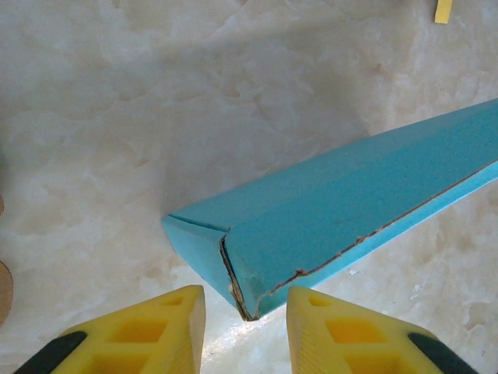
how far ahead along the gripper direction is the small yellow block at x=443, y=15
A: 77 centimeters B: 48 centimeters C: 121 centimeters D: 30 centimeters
D: 30 centimeters
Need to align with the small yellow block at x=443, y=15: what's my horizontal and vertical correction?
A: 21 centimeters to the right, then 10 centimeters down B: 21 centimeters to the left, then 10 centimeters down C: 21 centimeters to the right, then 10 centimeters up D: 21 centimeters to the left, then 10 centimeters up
C: 21 centimeters to the right, then 10 centimeters up
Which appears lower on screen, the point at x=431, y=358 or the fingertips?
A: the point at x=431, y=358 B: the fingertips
A: the point at x=431, y=358
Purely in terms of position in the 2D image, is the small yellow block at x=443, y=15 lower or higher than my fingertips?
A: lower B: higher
B: higher
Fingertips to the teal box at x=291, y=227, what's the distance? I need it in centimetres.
3 centimeters
